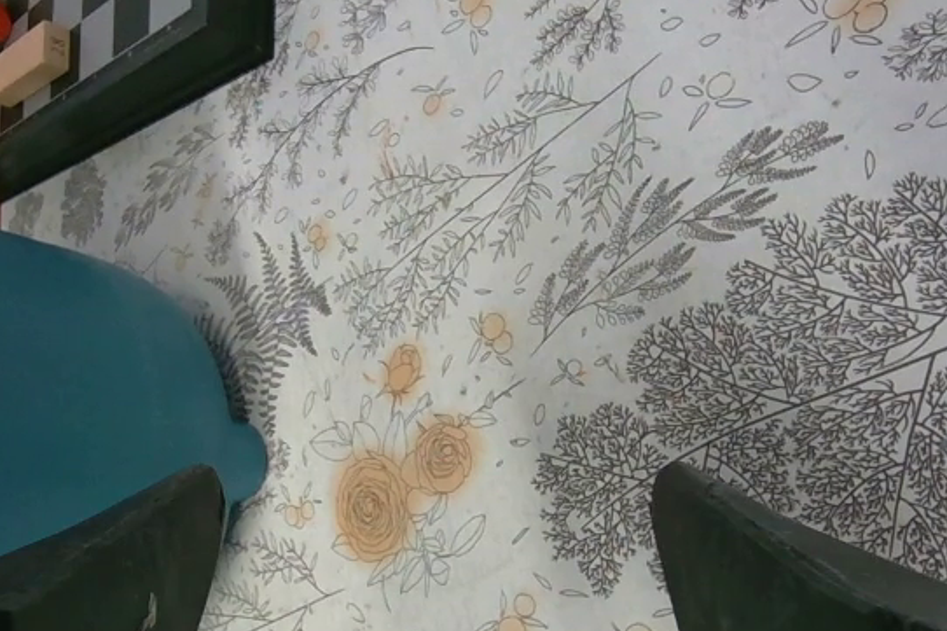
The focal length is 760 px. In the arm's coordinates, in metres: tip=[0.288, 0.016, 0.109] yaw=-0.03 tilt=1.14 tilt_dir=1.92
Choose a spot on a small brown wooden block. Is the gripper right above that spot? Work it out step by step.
Small brown wooden block: pixel (28, 63)
Where the gripper would land: (658, 479)
Gap right in the picture ≈ -0.337 m
Gap up in the picture ≈ 0.238 m
Picture right, in the arm's axes = (cos(yaw), sin(yaw)) = (cos(-0.03), sin(-0.03)) = (1.000, -0.030)
Picture up, in the arm's axes = (-sin(yaw), cos(yaw)) = (0.030, 1.000)
Move = gap right × picture right + gap up × picture up = -0.337 × (1.000, -0.030) + 0.238 × (0.030, 1.000) = (-0.330, 0.248) m
Goal = tip + move = (0.288, 0.016) + (-0.330, 0.248) = (-0.042, 0.264) m
Distance to move = √((-0.330)² + 0.248²) = 0.413 m
Lined up (within 0.02 m)? 0.413 ≥ 0.02, so no
